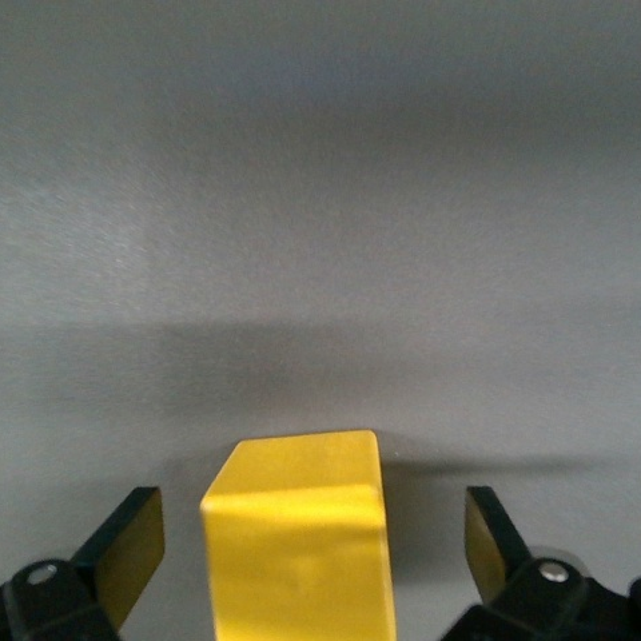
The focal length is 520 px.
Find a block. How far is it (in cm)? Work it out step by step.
Position in the image: (297, 533)
Edge pixels: (208, 550), (386, 534)
Span in the image = sqrt((386 - 208)^2 + (550 - 534)^2) = 179 px
Physical span ≈ 4.6 cm
Distance = focal length * physical span / span in the image = 520 * 4.6 / 179 = 13.4 cm
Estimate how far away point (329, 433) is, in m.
0.183
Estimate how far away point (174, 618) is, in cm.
19.3
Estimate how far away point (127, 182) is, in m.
0.177
